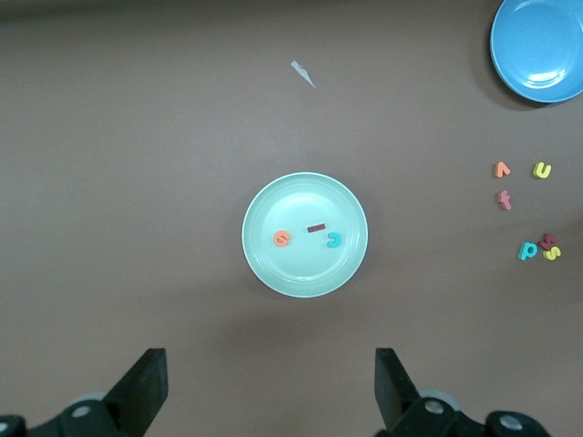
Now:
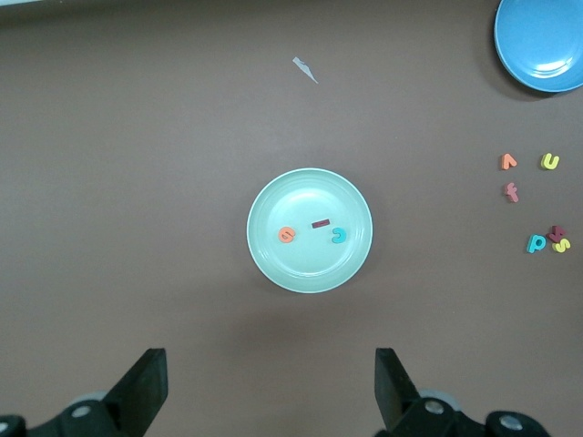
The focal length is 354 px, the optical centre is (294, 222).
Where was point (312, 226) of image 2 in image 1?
[308, 230]
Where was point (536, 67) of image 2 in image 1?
[530, 78]
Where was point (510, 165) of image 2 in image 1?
[504, 173]
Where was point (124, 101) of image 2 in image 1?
[119, 100]
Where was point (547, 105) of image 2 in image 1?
[541, 115]
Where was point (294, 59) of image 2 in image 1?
[292, 63]
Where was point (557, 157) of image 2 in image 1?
[549, 166]
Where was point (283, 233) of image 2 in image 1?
[278, 237]
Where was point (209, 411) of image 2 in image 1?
[200, 415]
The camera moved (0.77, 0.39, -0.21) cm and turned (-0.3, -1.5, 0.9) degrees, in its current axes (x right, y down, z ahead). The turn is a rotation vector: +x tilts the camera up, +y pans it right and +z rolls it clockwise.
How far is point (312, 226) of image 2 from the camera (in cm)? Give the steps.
Same point in image 1: (308, 230)
Lens distortion: small
With the camera's turn undone = (308, 230) rotated by (0.3, 1.5, -0.9) degrees = (317, 228)
Shift in x = 317 - 312 = 5 px, too small to triangulate
Depth by eye ≈ 57.3 cm
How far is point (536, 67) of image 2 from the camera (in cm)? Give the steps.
Same point in image 1: (530, 78)
Lens distortion: small
With the camera's turn undone = (530, 78) rotated by (0.3, 1.5, -0.9) degrees = (542, 69)
Shift in x = 542 - 536 = 6 px, too small to triangulate
Depth by eye ≈ 57.0 cm
